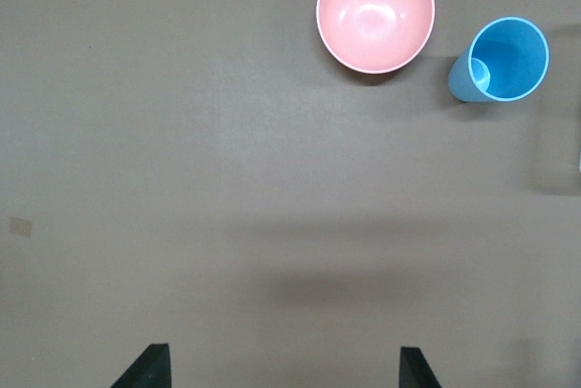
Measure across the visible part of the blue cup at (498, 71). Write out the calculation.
True size ≈ 9.1 cm
Edges: (498, 19), (498, 100)
Size in pixels = 100 − 19 = 81 px
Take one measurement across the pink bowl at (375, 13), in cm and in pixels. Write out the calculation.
True size ≈ 13.3 cm
Edges: (317, 21), (433, 21)
Size in pixels = 433 − 317 = 116 px
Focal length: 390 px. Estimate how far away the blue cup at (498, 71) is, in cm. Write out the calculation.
Depth = focal length × true size ÷ size in pixels = 390 × 9.1 ÷ 81 = 43.8 cm
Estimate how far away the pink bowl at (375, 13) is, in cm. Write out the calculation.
Depth = focal length × true size ÷ size in pixels = 390 × 13.3 ÷ 116 = 44.7 cm
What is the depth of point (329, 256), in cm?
53.7
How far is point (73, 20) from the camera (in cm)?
49.6
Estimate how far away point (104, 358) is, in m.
0.561
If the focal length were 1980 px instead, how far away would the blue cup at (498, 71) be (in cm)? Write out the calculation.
Depth = focal length × true size ÷ size in pixels = 1980 × 9.1 ÷ 81 = 222.4 cm
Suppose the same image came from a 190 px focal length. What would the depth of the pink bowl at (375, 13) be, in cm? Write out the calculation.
Depth = focal length × true size ÷ size in pixels = 190 × 13.3 ÷ 116 = 21.8 cm
